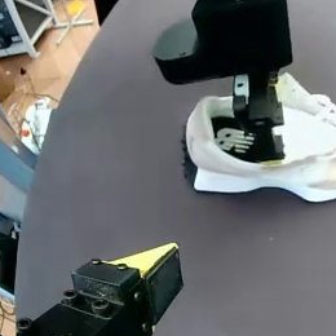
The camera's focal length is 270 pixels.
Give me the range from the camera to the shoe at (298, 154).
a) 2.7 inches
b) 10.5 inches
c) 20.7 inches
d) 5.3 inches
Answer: b) 10.5 inches
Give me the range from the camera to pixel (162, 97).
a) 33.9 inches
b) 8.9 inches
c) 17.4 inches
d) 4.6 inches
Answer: c) 17.4 inches
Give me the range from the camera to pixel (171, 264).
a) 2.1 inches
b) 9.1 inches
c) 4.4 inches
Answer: c) 4.4 inches
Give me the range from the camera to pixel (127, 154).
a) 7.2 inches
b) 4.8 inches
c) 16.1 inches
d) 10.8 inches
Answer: c) 16.1 inches
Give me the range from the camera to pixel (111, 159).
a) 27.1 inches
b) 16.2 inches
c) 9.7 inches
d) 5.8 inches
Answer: b) 16.2 inches
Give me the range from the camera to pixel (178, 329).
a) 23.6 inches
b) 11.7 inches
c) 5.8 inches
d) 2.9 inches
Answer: b) 11.7 inches
